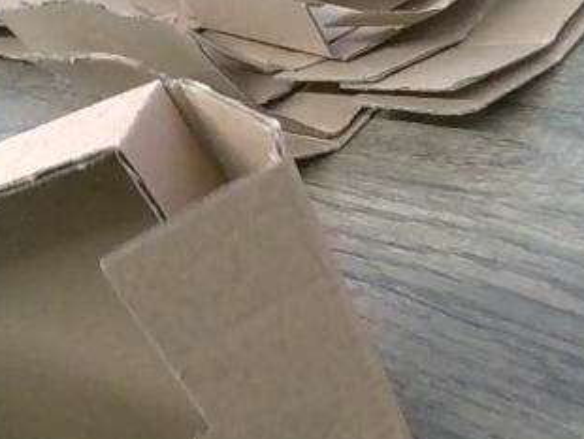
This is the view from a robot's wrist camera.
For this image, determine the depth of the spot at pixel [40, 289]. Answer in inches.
About 5.8 in from the camera.
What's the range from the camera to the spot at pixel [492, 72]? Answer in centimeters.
It's roughly 28.3 cm from the lens.
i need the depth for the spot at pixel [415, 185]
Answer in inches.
The spot at pixel [415, 185] sits about 11.3 in away.
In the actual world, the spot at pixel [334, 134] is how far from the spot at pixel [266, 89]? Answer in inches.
Best guess: 1.8 in.
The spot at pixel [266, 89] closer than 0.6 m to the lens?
Yes.
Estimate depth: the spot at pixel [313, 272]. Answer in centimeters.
I'd estimate 10.6 cm.
